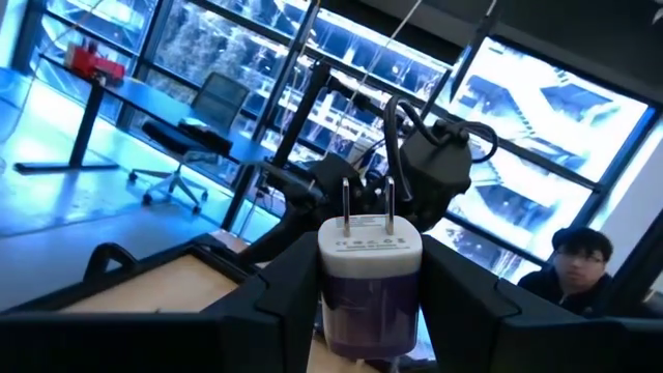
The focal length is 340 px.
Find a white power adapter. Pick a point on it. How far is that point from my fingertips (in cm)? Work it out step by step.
Where the fingertips would meet: at (365, 248), depth ≈ 11.0 cm
White power adapter: at (369, 244), depth ≈ 9.3 cm
Forward = object depth - fingertip depth = 9.3 - 11.0 = -1.7 cm
Right of the fingertips ≈ 0.0 cm
Down from the fingertips ≈ -0.4 cm
Straight-line distance = √(forward² + right² + down²) = √((-1.7)² + 0.0² + (-0.4)²) = 1.7 cm
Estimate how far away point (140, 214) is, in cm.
245.4
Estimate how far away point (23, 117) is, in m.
2.981
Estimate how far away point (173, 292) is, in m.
0.585
